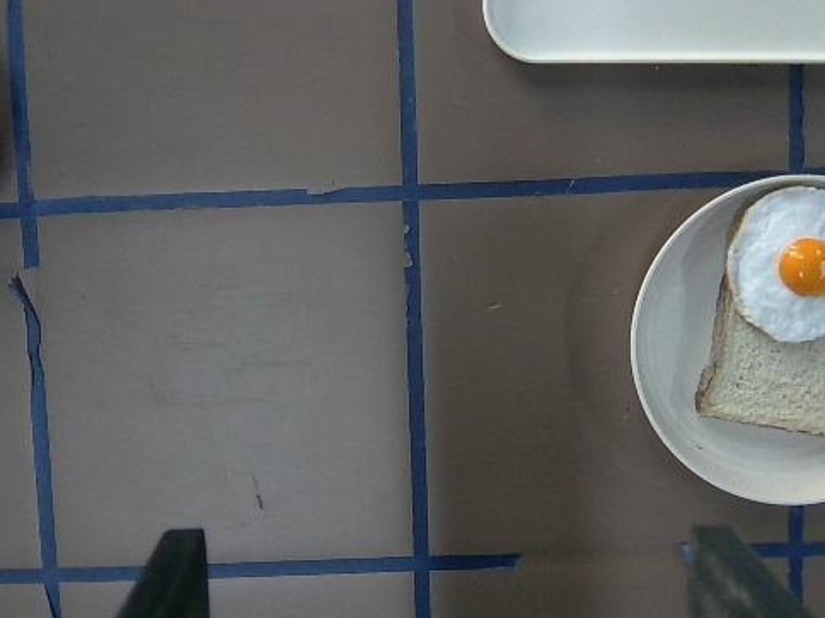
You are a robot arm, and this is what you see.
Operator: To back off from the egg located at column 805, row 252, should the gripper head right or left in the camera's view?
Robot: left
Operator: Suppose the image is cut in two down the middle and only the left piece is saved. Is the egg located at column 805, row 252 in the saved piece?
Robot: no
